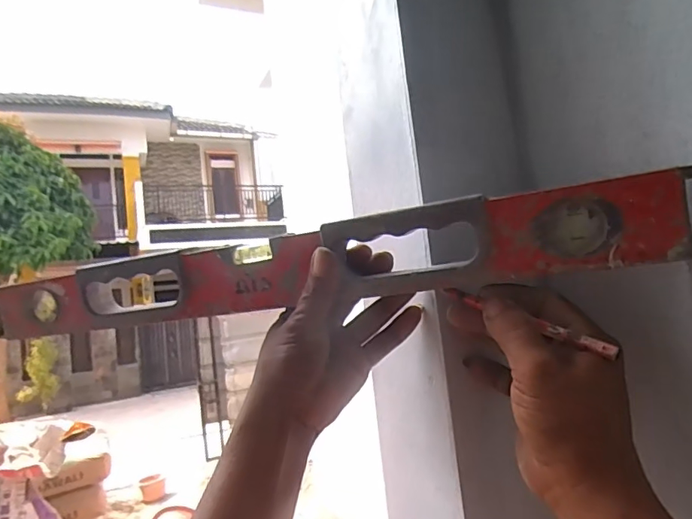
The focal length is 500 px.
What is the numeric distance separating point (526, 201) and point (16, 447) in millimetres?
1707

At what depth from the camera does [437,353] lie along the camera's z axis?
35.8 cm

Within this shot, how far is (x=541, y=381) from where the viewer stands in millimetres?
259

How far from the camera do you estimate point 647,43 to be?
12.12 inches

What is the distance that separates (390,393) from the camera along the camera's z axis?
0.425 metres

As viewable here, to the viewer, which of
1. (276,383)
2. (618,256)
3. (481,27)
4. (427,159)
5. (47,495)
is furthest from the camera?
(47,495)

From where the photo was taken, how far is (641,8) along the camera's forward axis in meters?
0.310

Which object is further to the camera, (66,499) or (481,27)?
(66,499)

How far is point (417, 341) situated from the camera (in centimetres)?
37.5

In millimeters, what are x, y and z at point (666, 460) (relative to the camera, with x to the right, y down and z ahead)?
(204, 128, 311)

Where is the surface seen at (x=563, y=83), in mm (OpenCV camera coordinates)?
(163, -131, 368)

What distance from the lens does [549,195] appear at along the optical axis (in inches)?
11.72

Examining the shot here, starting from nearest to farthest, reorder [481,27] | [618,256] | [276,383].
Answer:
[618,256]
[276,383]
[481,27]

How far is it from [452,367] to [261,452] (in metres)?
0.141

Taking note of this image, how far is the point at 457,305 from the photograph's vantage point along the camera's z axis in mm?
339

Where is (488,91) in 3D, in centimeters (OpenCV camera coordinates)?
(11.8, -13.8, 40.7)

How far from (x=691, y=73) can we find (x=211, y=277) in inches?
13.70

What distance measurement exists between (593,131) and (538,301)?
0.134 m

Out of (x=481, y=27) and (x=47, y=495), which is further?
(x=47, y=495)

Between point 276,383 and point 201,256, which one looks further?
point 201,256

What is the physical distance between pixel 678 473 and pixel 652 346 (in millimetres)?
79

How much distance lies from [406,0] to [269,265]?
226 mm

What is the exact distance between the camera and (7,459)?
57.54 inches
